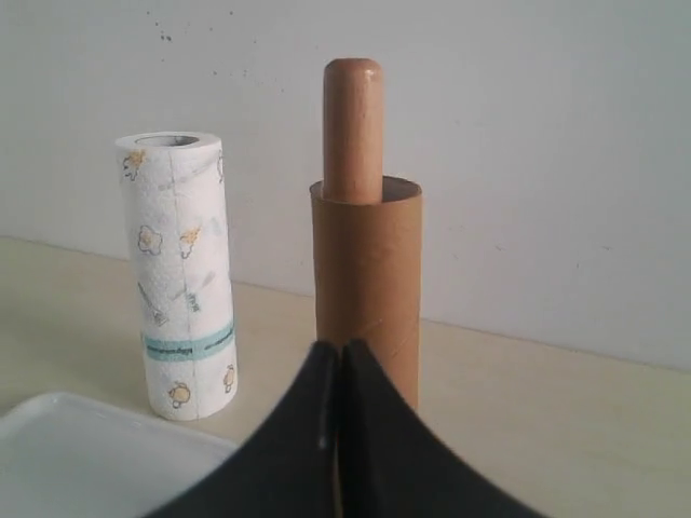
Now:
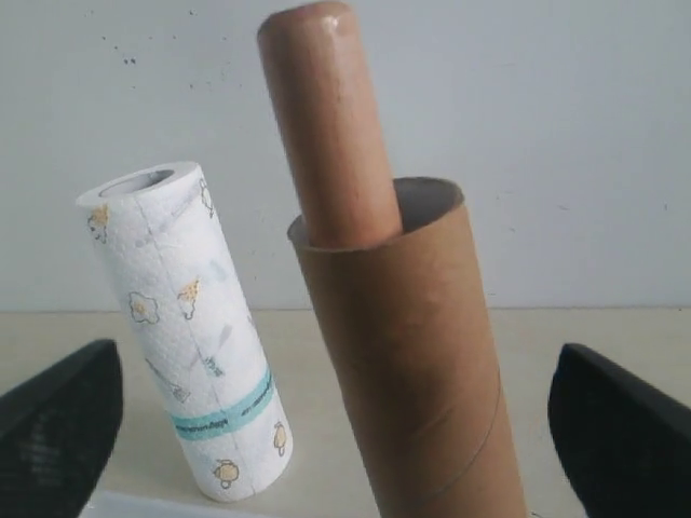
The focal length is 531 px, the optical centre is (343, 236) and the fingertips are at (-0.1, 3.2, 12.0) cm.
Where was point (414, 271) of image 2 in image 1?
[383, 225]
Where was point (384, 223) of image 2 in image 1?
[372, 194]
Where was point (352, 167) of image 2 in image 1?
[362, 156]
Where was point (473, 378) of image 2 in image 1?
[403, 303]
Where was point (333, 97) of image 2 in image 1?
[360, 113]
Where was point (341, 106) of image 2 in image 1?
[364, 120]
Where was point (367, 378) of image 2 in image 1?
[340, 286]
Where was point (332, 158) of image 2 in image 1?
[352, 147]
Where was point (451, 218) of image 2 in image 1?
[411, 201]
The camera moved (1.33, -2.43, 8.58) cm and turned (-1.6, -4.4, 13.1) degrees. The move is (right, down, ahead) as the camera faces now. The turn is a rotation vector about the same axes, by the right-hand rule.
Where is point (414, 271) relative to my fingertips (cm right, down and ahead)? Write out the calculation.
Same point in image 1: (383, 225)
Lens distortion: small
With the camera's turn undone = (383, 225) rotated by (1.6, 4.4, -13.1) degrees = (419, 197)
Shift in y = 197 - 271 = -74 px
Pixels from centre = 197 - 236 = -39 px
Depth = (focal length * move down - pixels from centre * move ahead) / shift = (531 * (-2.43) - (-39) * 8.58) / (-74) = (-1290.33 - (-334.62)) / (-74) = -955.71 / (-74) = 12.9 cm
Right of the camera = (x - centre x) * depth / focal length = (414 - 343) * 12.9 / 531 = 1.7 cm
Down from the camera = (y - centre y) * depth / focal length = (271 - 236) * 12.9 / 531 = 0.9 cm
Offset = (right, down, depth) - fingertips = (1.7, 0.9, 12.9) - (-0.1, 3.2, 12.0) = (1.8, -2.3, 0.9) cm
Would closing now pinch that exact spot? no
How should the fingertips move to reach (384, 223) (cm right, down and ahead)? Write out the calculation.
Same point in image 1: (372, 194)
Lens distortion: small
With the camera's turn undone = (372, 194) rotated by (1.6, 4.4, -13.1) degrees = (401, 169)
Shift in y = 169 - 223 = -54 px
Pixels from centre = 169 - 236 = -67 px
Depth = (focal length * move down - pixels from centre * move ahead) / shift = (531 * (-2.43) - (-67) * 8.58) / (-54) = (-1290.33 - (-574.86)) / (-54) = -715.47 / (-54) = 13.2 cm
Right of the camera = (x - centre x) * depth / focal length = (384 - 343) * 13.2 / 531 = 1.0 cm
Down from the camera = (y - centre y) * depth / focal length = (223 - 236) * 13.2 / 531 = -0.3 cm
Offset = (right, down, depth) - fingertips = (1.0, -0.3, 13.2) - (-0.1, 3.2, 12.0) = (1.1, -3.5, 1.2) cm
Would closing now pinch that exact spot? no
